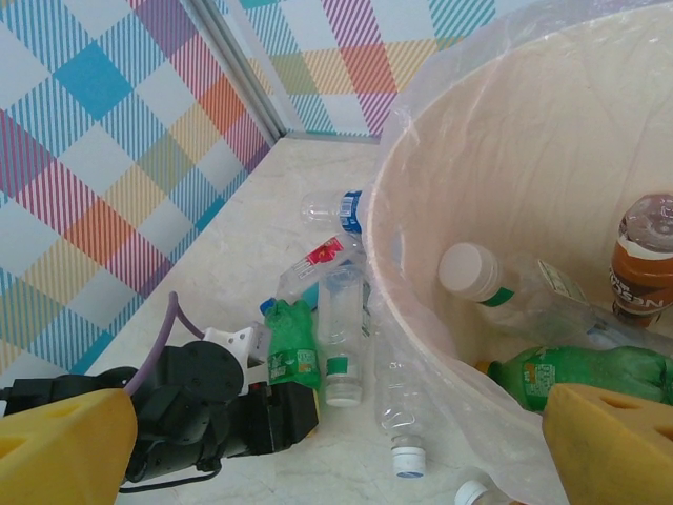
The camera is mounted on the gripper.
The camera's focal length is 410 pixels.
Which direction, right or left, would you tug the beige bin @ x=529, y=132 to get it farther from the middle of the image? right
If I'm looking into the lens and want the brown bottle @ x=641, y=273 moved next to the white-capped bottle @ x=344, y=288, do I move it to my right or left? right
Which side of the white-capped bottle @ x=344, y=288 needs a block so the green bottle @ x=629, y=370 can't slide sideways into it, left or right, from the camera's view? right
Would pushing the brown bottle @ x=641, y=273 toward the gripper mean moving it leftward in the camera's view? yes
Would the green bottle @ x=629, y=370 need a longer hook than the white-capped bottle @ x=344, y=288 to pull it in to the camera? no
